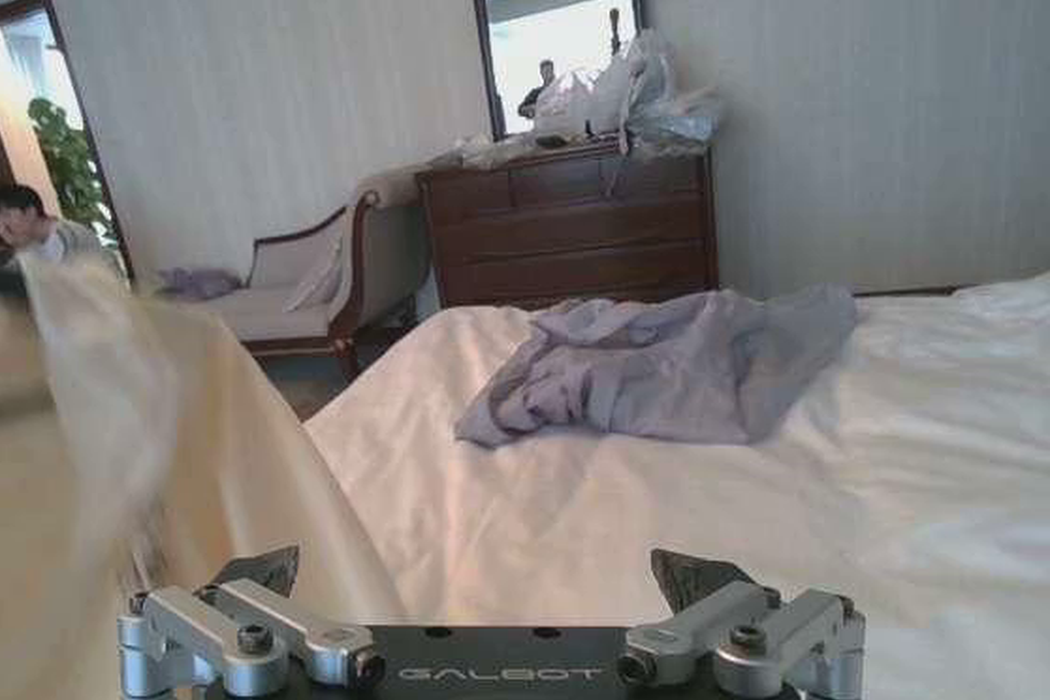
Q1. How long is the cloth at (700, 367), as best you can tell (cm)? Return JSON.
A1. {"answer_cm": 46.8}

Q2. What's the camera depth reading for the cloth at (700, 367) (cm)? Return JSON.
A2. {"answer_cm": 96.3}

